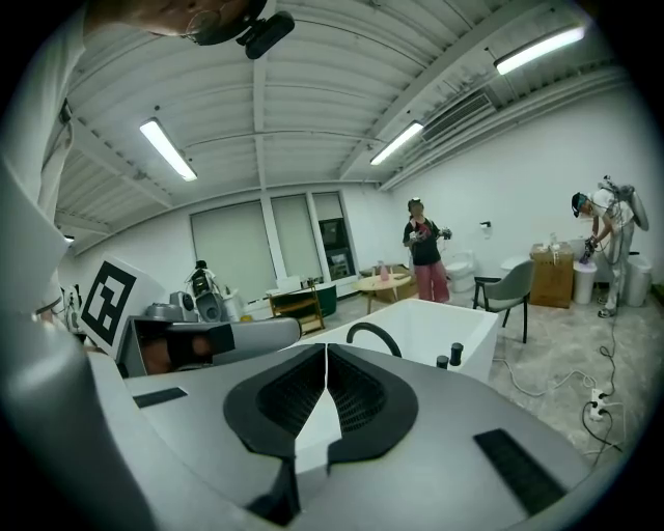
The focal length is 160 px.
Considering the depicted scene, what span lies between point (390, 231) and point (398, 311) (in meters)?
3.092

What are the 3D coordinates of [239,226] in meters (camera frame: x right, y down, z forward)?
(-1.819, -0.795, 2.834)

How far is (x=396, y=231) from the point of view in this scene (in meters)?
3.877

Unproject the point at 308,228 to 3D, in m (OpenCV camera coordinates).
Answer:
(-0.462, -0.804, 3.278)

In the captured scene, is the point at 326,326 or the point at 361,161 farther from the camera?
the point at 361,161

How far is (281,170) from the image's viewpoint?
8.527 ft

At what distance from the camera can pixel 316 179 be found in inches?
119.29

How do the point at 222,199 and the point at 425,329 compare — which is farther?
the point at 222,199

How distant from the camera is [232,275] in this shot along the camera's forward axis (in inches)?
110.01

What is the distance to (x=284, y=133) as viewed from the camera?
1.505 m

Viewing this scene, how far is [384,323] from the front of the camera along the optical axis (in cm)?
111.6

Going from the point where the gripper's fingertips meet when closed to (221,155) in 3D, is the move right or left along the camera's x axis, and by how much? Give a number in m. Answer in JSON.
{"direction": "left", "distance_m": 1.571}

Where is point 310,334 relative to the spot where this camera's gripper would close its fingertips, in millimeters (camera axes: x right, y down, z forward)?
(-271, 917, 2016)

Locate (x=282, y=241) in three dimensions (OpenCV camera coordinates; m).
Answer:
(-0.971, -0.515, 3.109)

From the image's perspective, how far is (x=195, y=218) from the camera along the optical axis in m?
2.537

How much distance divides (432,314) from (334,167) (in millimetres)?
3170

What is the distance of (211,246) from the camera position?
2.660 m

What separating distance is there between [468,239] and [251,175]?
166.97 inches

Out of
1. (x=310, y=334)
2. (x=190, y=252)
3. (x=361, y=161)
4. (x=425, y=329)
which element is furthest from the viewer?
(x=361, y=161)

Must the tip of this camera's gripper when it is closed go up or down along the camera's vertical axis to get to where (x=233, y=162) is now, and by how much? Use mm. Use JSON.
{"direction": "up", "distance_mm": 1701}

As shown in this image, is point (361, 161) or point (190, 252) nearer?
point (190, 252)

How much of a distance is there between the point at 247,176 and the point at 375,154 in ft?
8.129

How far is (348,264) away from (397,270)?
129.0 cm

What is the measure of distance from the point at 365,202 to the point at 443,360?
3751mm

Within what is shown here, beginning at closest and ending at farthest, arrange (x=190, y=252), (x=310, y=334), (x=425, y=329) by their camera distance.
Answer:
(x=425, y=329) < (x=310, y=334) < (x=190, y=252)

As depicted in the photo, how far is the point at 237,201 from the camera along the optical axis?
8.899ft

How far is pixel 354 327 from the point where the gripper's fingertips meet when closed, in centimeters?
38.9
